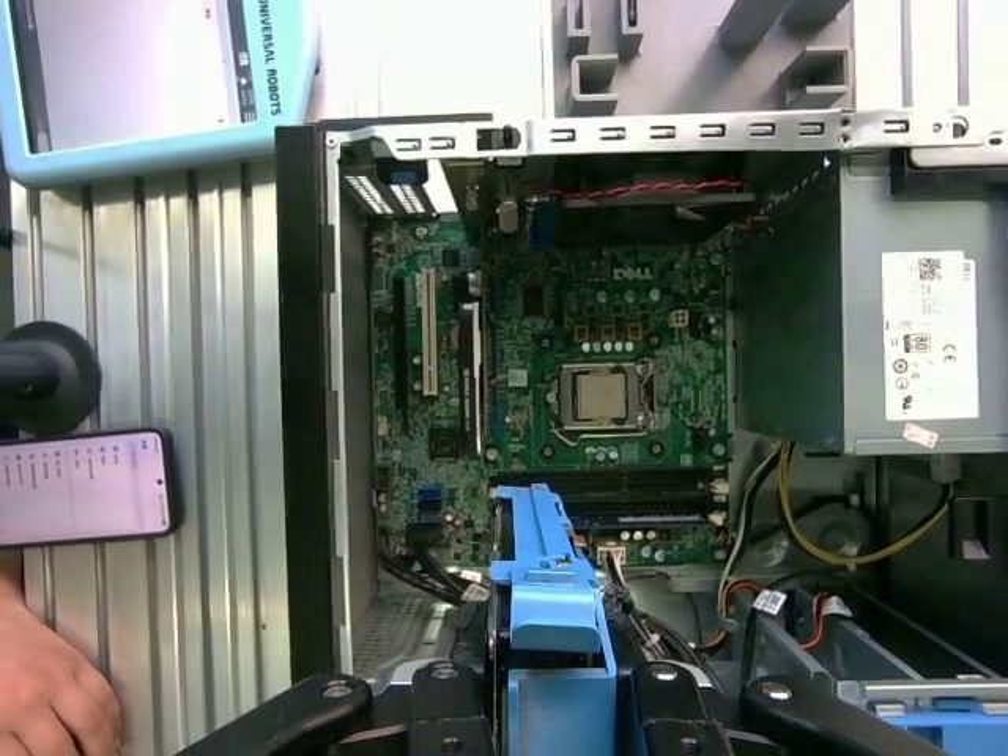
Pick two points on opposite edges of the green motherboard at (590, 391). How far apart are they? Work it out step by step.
True size ≈ 24.4 cm
Endpoints: (374, 391), (726, 391)
Size in pixels = 726 - 374 = 352 px
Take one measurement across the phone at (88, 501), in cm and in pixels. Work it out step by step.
True size ≈ 7.7 cm
Endpoints: (83, 434), (91, 540)
Size in pixels = √((91 - 83)² + (540 - 434)²) = 106 px
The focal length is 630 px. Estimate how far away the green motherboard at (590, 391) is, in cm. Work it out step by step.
Depth = focal length · true size / size in pixels = 630 · 24.4 / 352 = 43.7 cm
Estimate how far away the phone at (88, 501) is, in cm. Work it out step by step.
Depth = focal length · true size / size in pixels = 630 · 7.7 / 106 = 45.8 cm
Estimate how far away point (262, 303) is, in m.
0.452
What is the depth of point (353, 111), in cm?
44.5
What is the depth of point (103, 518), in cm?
44.6
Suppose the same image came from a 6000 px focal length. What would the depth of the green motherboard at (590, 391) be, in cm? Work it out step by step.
Depth = focal length · true size / size in pixels = 6000 · 24.4 / 352 = 415.9 cm
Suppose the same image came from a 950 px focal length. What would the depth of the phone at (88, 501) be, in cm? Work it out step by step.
Depth = focal length · true size / size in pixels = 950 · 7.7 / 106 = 69.0 cm
